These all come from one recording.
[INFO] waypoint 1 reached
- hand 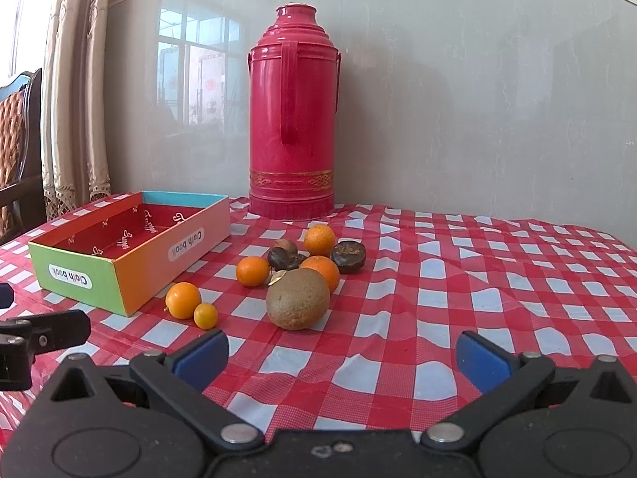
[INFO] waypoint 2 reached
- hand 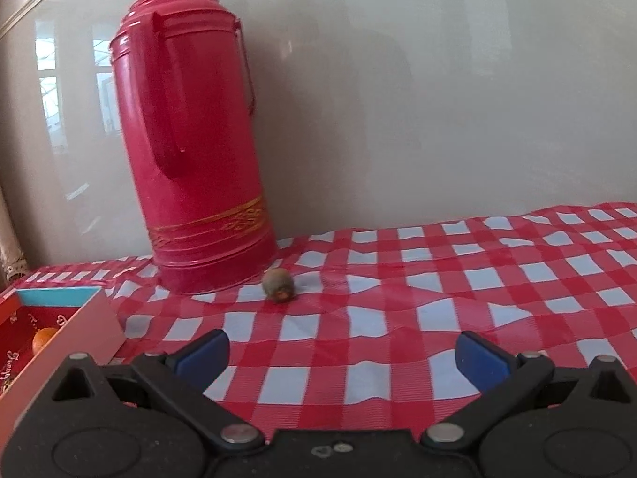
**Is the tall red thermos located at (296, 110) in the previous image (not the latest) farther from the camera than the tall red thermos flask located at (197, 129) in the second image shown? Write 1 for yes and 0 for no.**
1

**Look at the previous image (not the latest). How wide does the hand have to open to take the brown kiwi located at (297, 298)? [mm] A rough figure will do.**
53

